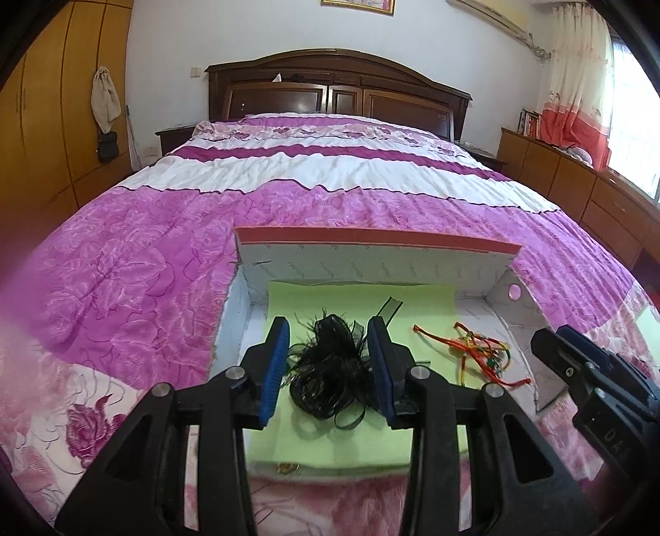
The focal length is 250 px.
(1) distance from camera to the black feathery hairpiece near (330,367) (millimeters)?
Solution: I'd estimate 144 mm.
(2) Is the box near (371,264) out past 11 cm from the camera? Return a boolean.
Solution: True
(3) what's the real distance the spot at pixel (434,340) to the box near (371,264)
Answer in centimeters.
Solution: Best guess: 9.2 cm.
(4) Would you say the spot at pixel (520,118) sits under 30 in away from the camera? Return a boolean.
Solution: False
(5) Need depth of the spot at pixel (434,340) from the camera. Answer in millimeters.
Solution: I'd say 210 mm.
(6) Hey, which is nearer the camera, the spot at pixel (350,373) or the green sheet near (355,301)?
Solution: The spot at pixel (350,373) is the nearer one.
